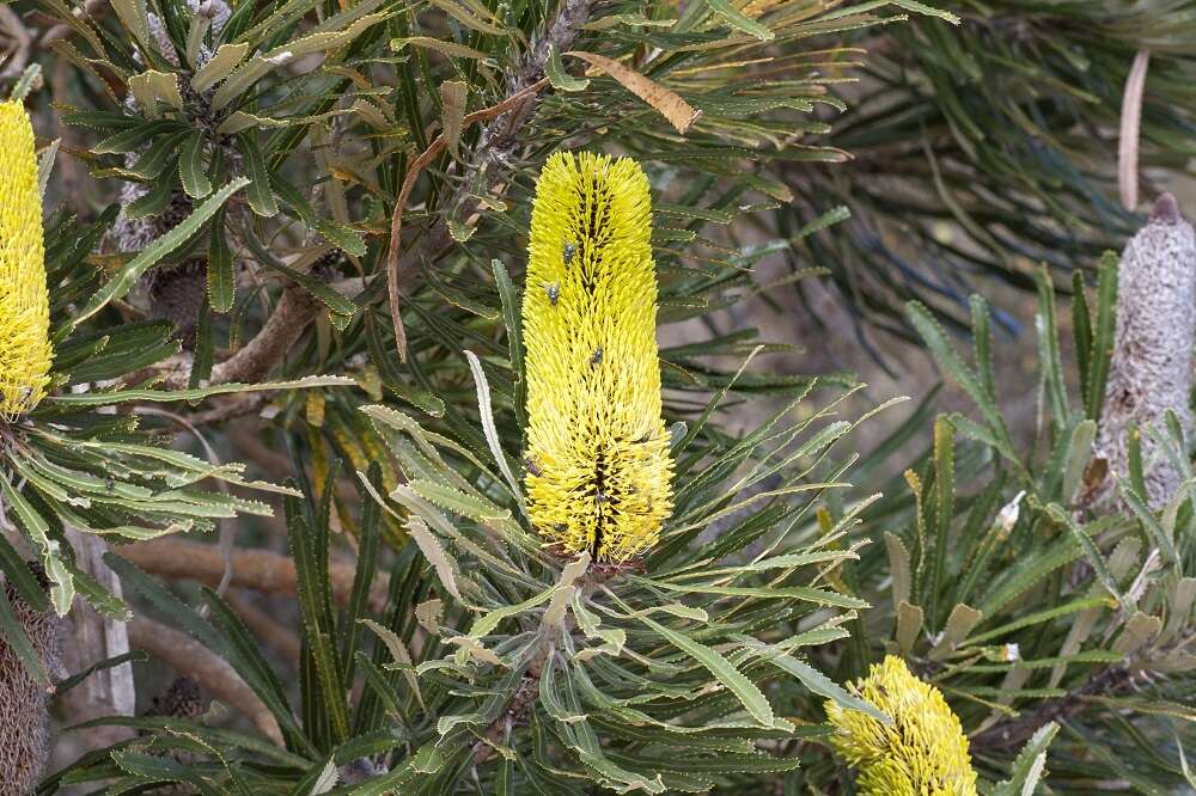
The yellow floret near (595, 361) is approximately 57 mm in width.
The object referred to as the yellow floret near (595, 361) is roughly 180 mm long.
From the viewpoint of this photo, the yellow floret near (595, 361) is 881 mm away.
